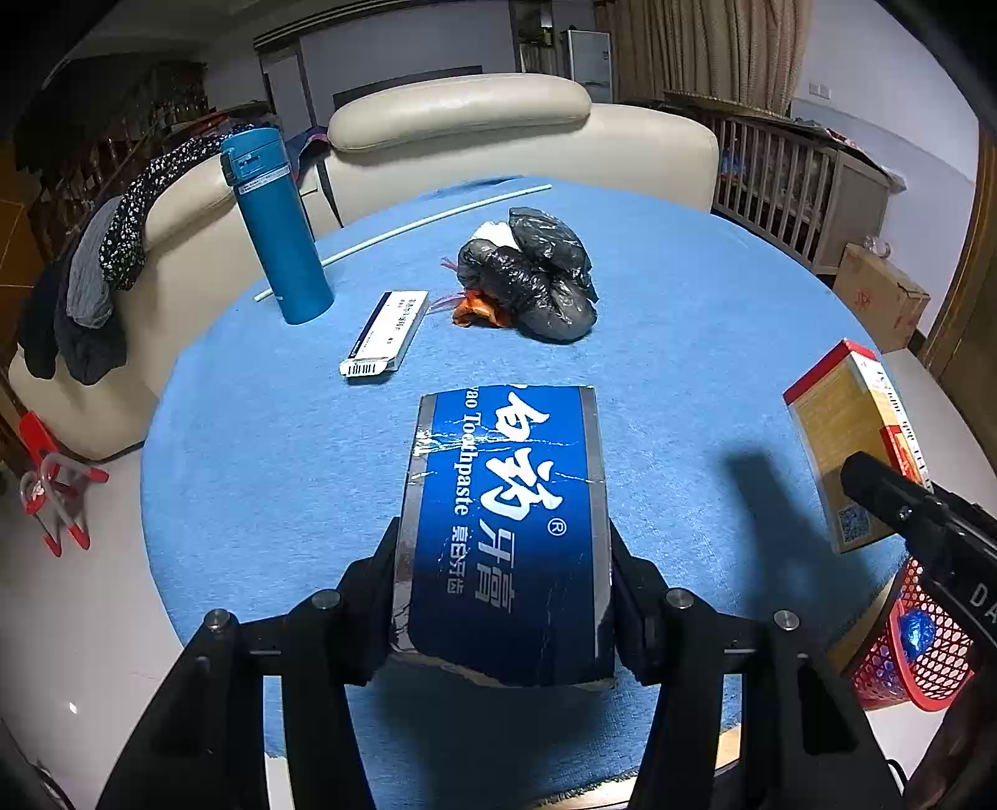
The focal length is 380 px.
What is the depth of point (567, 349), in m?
0.30
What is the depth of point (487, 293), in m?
0.30
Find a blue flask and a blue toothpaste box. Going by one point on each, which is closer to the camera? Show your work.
Blue flask: pixel (254, 156), depth ≈ 23.0 cm
Blue toothpaste box: pixel (503, 535), depth ≈ 9.3 cm
Compare the depths: 9.3 < 23.0
Closer to the camera: blue toothpaste box
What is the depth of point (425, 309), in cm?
34.7
